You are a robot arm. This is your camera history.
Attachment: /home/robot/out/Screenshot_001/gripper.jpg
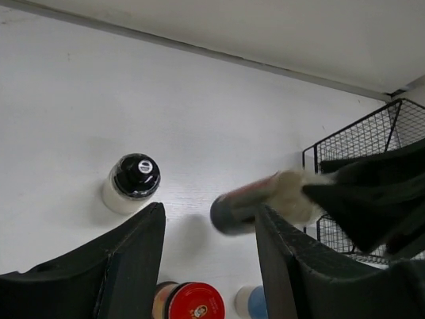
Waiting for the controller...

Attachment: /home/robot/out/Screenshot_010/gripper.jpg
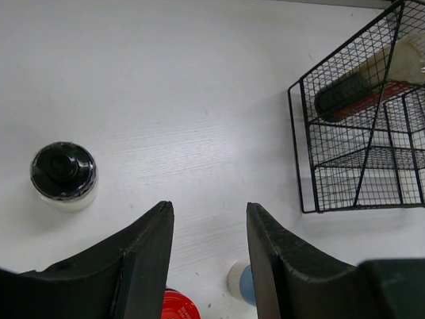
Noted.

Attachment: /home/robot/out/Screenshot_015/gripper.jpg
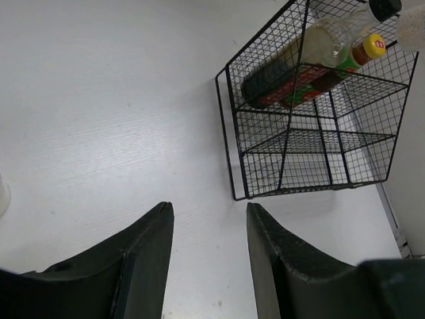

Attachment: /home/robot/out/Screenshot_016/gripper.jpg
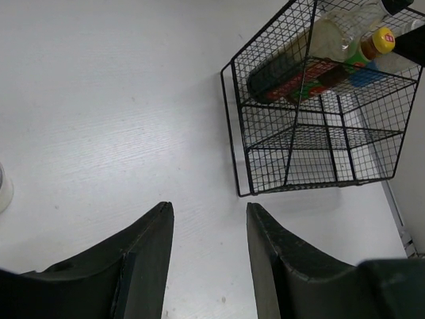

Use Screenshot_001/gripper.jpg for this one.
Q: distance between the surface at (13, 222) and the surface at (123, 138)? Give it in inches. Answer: around 7.6 in
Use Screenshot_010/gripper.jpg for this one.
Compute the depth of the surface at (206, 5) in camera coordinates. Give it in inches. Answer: around 21.3 in
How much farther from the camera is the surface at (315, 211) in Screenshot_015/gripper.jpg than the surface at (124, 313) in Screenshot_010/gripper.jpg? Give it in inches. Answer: 20.6 in
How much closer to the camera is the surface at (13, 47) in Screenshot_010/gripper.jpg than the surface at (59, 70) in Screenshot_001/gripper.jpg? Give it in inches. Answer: 3.4 in
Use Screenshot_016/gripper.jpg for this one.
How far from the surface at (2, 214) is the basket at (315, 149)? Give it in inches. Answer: around 20.5 in
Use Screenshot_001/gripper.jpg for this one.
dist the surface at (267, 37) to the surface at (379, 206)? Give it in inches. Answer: around 19.7 in
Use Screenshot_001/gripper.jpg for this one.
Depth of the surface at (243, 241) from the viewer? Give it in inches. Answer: around 21.1 in
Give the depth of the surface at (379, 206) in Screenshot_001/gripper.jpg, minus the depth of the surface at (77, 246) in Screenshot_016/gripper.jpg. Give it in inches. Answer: -5.9 in
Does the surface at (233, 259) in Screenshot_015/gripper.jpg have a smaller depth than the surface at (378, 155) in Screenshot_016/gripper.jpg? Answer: yes
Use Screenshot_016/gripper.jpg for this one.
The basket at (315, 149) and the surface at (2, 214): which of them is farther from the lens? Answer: the basket at (315, 149)
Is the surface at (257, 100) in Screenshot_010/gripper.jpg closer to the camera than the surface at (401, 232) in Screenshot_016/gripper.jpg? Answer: yes
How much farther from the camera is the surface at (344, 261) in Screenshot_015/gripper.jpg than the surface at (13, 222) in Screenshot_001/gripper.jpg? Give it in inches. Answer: 7.6 in
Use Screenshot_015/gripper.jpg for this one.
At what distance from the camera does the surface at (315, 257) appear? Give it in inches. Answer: around 3.1 in
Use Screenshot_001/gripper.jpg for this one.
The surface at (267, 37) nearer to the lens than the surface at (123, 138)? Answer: no
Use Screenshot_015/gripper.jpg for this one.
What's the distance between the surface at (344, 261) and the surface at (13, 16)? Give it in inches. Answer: around 26.7 in
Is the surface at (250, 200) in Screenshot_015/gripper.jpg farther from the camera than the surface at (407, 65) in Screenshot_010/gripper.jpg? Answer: yes
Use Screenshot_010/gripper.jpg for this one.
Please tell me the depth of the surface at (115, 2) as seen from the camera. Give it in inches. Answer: around 18.9 in
